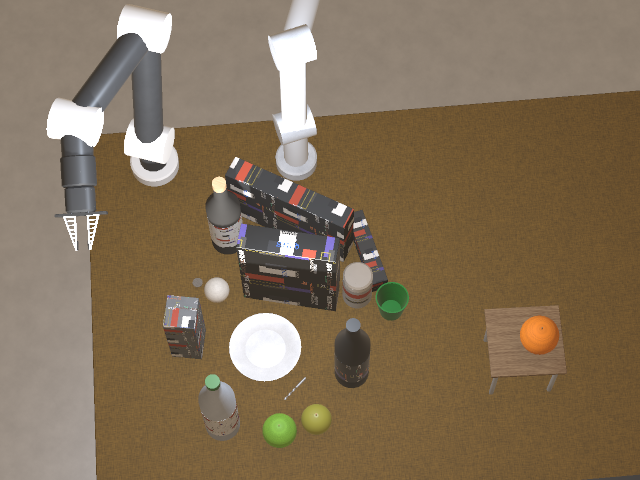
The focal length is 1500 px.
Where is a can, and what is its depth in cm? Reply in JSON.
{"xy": [357, 285], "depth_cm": 326.6}
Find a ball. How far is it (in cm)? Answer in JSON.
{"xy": [216, 290], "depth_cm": 333.7}
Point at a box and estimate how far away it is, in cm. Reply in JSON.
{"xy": [368, 250], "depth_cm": 338.0}
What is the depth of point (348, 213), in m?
3.255
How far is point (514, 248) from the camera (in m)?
3.430
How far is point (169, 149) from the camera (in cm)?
341.7
